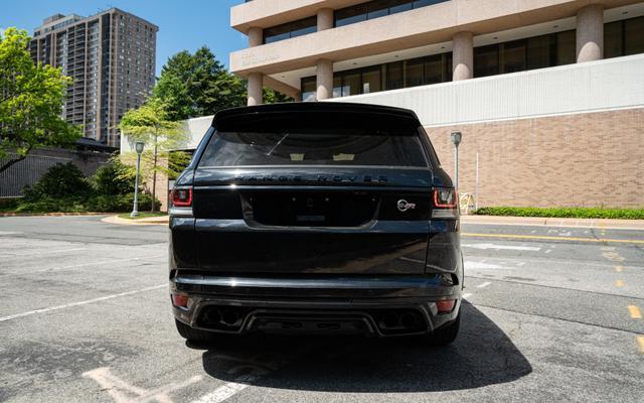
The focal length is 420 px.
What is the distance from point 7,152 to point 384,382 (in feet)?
137

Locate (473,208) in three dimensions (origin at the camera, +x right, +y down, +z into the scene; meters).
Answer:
(7.97, 0.34, 22.11)

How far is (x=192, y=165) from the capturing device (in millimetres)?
2799

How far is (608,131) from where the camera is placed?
63.2 ft

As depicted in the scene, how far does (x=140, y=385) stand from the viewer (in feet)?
8.60

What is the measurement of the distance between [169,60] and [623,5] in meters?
42.2

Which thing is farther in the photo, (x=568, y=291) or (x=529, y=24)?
(x=529, y=24)

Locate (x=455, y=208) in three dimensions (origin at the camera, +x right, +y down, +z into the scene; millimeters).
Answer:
(861, 42, 2711)

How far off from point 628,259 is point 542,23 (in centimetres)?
1990

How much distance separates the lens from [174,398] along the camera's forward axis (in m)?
2.44

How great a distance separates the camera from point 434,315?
2531mm

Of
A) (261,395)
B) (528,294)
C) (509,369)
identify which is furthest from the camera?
(528,294)

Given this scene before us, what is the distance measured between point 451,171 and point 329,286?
71.7ft

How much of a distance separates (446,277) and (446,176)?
0.67 m

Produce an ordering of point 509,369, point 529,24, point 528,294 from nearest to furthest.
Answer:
point 509,369 → point 528,294 → point 529,24

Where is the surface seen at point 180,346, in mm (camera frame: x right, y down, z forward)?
(-1129, 1153, 3354)

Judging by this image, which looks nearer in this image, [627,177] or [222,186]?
[222,186]

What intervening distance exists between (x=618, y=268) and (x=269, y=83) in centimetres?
3114

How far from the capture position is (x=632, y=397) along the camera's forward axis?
2471mm

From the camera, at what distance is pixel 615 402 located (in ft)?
7.86

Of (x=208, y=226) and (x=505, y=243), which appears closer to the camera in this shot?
(x=208, y=226)

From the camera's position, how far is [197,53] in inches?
1875

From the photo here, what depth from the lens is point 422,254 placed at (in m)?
2.50
